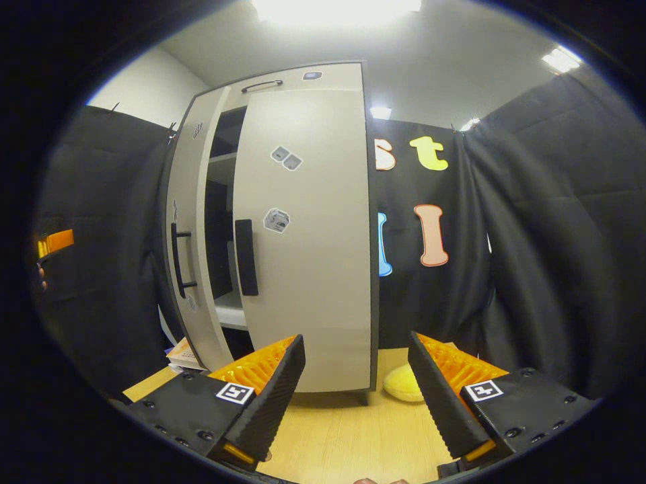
1. What's the camera's distance to point (218, 169) (centimeters)?
Estimated at 51.3 cm.
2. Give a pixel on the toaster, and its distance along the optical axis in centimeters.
I can't see the toaster here.
3. What depth would a depth sensor at the camera report for point (215, 199) (centimeters)?
65.3 cm, roughly.
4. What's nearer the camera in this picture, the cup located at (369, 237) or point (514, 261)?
I can't tell, because I don't see any cup.
